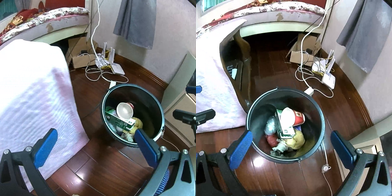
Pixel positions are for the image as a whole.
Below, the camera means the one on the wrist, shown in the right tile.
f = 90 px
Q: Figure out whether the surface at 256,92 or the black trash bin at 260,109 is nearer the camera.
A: black trash bin at 260,109
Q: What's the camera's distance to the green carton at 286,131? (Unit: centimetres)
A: 33.3
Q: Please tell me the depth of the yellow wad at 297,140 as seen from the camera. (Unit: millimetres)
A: 354
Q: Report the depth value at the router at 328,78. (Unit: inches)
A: 26.8
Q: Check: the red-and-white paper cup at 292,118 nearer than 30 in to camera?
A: yes
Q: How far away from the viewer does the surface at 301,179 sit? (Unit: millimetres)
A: 339
